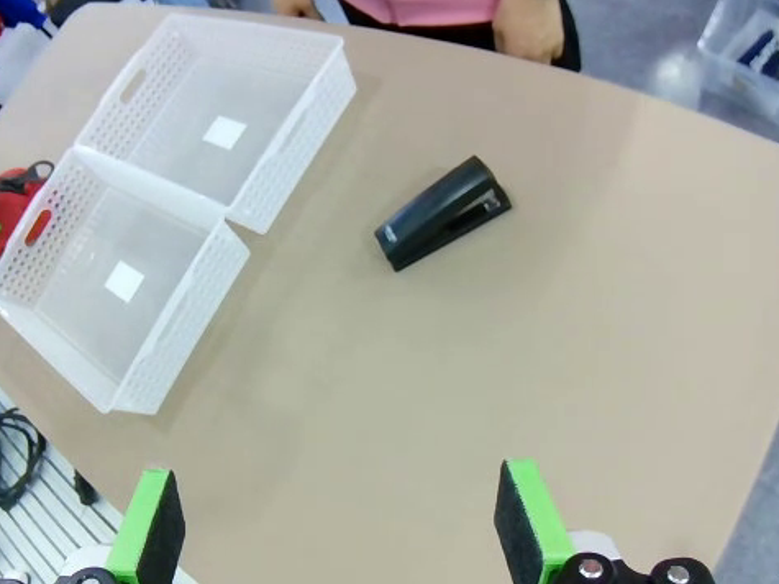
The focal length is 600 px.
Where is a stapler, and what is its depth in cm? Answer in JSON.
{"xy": [445, 212], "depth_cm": 47.9}
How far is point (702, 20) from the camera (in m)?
1.44
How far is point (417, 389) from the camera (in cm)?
48.4
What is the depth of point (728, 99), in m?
1.34
